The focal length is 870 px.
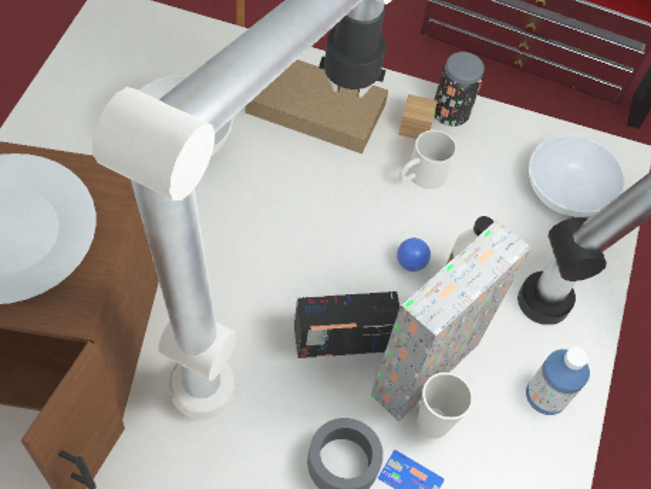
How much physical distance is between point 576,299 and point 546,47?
150.2 cm

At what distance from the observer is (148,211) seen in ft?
2.74

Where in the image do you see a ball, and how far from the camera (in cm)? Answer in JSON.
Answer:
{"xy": [414, 255], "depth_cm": 144.0}

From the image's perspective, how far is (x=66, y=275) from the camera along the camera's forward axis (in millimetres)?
1079

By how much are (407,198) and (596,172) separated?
0.35 m

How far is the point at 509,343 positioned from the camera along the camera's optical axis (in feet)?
4.68

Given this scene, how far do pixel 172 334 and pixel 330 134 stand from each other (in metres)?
0.58

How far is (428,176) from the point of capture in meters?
1.55

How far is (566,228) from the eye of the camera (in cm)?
131.8

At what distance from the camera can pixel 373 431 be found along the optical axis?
127.3 centimetres

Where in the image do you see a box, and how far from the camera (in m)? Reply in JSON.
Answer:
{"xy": [447, 317], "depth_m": 1.103}

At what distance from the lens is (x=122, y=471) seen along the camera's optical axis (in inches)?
49.43

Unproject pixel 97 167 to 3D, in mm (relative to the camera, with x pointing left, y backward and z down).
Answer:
(313, -1191, -106)

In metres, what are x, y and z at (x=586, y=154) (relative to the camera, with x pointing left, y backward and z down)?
(-0.468, -1.609, -0.161)

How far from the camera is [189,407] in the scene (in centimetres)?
128.2

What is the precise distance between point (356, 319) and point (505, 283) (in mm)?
233
